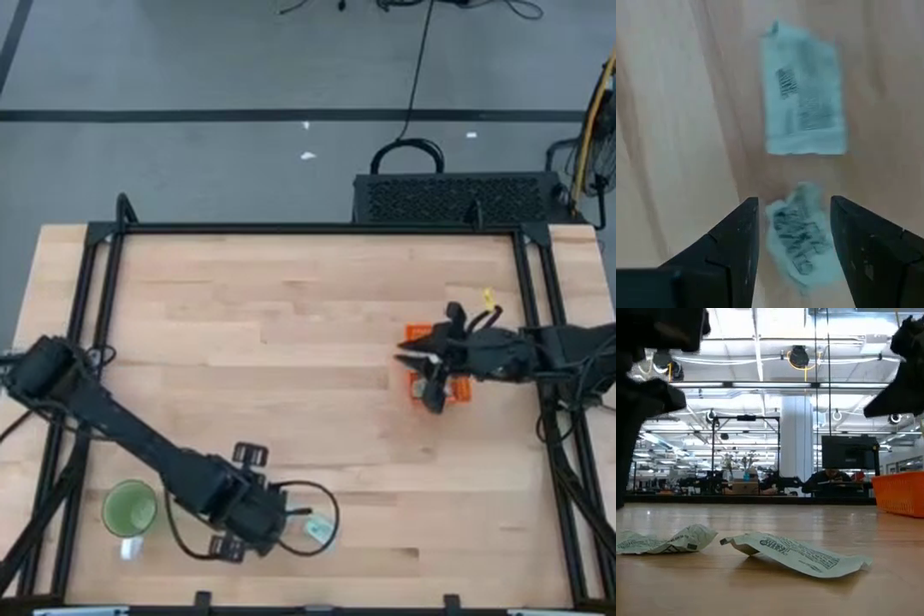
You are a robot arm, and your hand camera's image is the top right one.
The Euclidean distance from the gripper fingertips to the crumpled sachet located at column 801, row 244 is 3cm.
